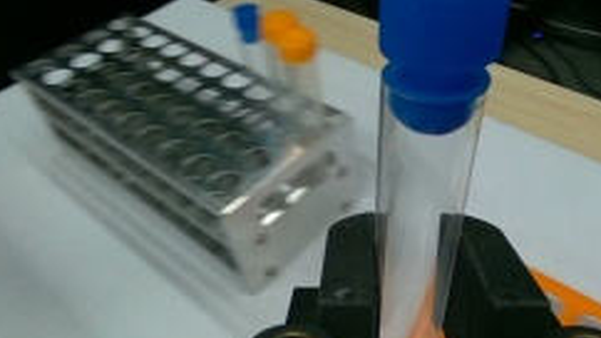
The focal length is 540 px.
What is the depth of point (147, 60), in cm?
38.2
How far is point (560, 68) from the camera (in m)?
1.627
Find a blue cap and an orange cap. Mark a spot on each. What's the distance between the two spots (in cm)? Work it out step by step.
Blue cap: at (455, 48), depth ≈ 5.6 cm
Orange cap: at (294, 43), depth ≈ 28.2 cm
Difference in the image plane ≈ 8.5 cm
Depth difference = 28.2 − 5.6 = 22.6 cm
Straight-line distance = √(difference in the image plane² + depth difference²) = √(8.5² + 22.6²) = 24.1 cm
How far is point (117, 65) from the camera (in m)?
0.382
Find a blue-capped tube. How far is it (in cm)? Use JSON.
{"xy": [423, 41], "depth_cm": 5.6}
